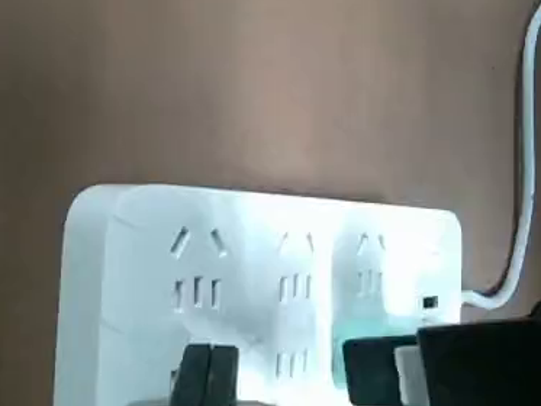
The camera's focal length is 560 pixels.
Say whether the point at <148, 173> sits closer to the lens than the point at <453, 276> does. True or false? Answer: True
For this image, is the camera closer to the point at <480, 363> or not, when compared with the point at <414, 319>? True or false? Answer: True
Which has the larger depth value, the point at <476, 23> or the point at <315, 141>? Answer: The point at <476, 23>
